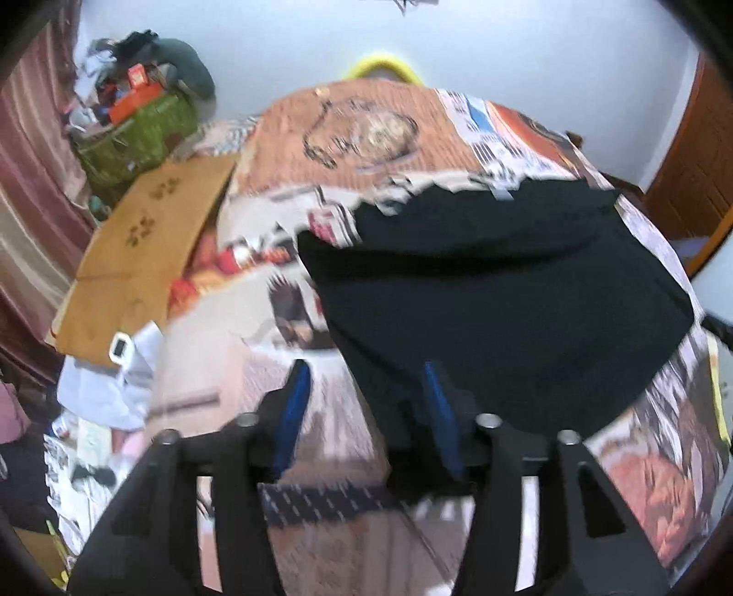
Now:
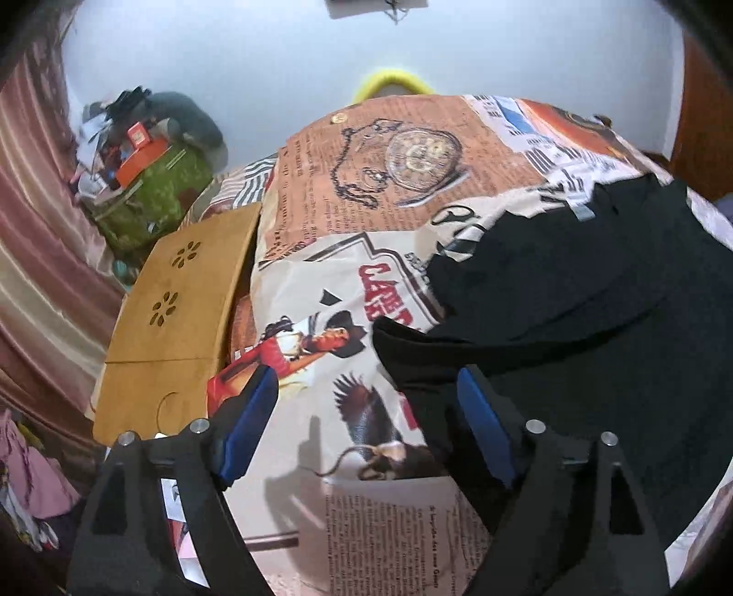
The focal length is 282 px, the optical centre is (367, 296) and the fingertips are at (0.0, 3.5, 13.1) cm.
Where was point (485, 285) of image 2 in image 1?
[394, 226]
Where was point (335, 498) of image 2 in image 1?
[252, 359]
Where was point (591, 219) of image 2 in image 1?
[507, 200]
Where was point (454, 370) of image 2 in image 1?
[355, 273]
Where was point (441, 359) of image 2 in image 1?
[347, 264]
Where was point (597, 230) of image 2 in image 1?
[509, 207]
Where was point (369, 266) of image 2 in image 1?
[316, 210]
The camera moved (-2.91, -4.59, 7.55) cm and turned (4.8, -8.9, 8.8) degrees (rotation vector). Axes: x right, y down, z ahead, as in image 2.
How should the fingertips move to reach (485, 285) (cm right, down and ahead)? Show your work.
In image 1: (394, 226)
Lens distortion: too large to triangulate
Estimated depth ≈ 20.2 cm
Right of the camera ≈ 9.1 cm
Down from the camera ≈ -0.8 cm
From the fingertips = (right, down, depth) - fingertips = (9.1, -0.8, 20.2) - (0.0, 3.5, 13.1) = (9.1, -4.3, 7.1) cm
Would closing now pinch that exact spot? no
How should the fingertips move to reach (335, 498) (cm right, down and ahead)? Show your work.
In image 1: (252, 359)
Lens distortion: too large to triangulate
Estimated depth ≈ 14.6 cm
Right of the camera ≈ -2.1 cm
Down from the camera ≈ 12.9 cm
From the fingertips = (right, down, depth) - fingertips = (-2.1, 12.9, 14.6) - (0.0, 3.5, 13.1) = (-2.1, 9.4, 1.5) cm
Would closing now pinch that exact spot? no
